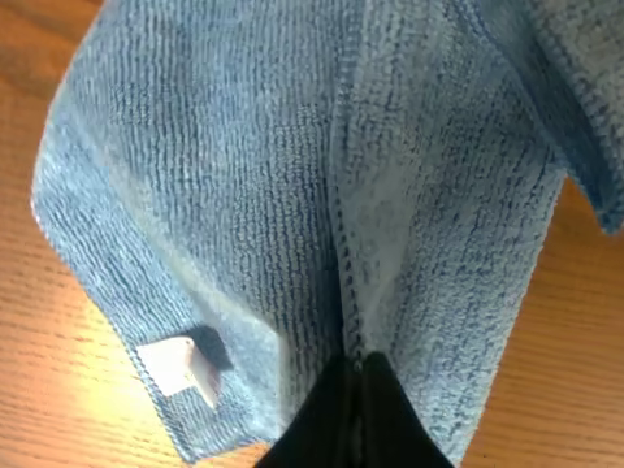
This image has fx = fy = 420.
- the cloth at 268,195 lateral side: left
- the cloth at 268,195 distance along gripper axis: 53 millimeters
- the white tag at 183,364 separation from fingertips: 80 millimeters
